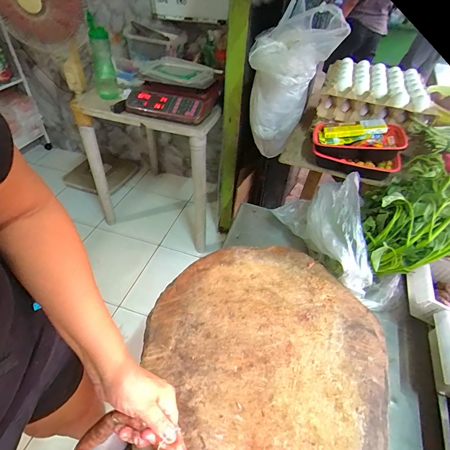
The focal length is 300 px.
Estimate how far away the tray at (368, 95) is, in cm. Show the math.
Endpoints: (318, 99), (435, 110)
True span ≈ 35.6 cm
Span in pixels = √((435 - 318)² + (110 - 99)²) = 118 px
Depth = focal length · true span / span in pixels = 300 · 35.6 / 118 = 90.5 cm
